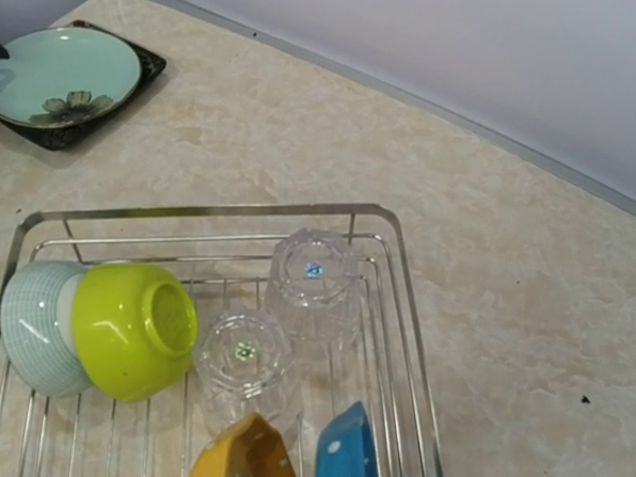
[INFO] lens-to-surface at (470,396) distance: 462 mm
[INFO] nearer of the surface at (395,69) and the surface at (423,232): The surface at (423,232)
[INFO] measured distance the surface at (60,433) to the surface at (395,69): 562 mm
